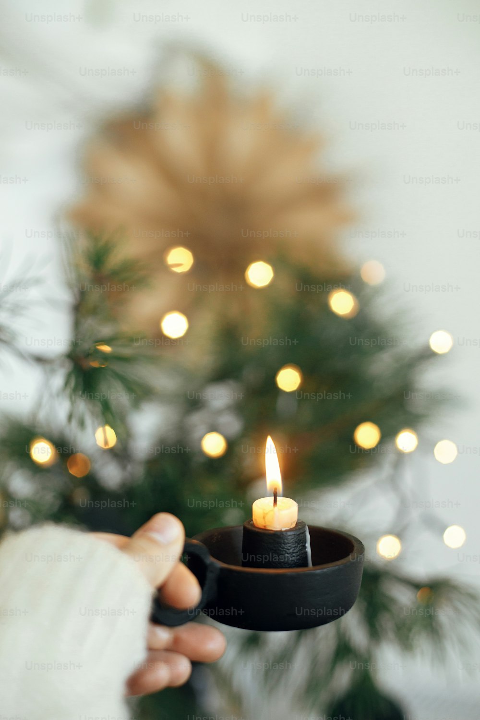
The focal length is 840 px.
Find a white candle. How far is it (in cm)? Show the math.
Location: (275, 503)
Endpoints: (269, 436), (276, 529)
Apparent span = √((276 - 269)² + (529 - 436)²) = 93 px
Physical span ≈ 6.8 cm
Depth = focal length × physical span / apparent span = 840 × 6.8 / 93 = 61.4 cm
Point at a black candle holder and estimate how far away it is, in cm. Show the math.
Location: (270, 584)
Endpoints: (156, 598), (360, 577)
Apparent span = √((360 - 156)² + (598 - 577)²) = 205 px
Physical span ≈ 13.4 cm
Depth = focal length × physical span / apparent span = 840 × 13.4 / 205 = 54.9 cm
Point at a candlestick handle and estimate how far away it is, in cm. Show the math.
Location: (204, 580)
Endpoints: (168, 626), (209, 552)
Apparent span = √((209 - 168)² + (626 - 552)²) = 85 px
Physical span ≈ 5.5 cm
Depth = focal length × physical span / apparent span = 840 × 5.5 / 85 = 54.4 cm
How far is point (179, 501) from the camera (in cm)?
70.5
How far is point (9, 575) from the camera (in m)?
0.58
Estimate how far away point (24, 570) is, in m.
0.58
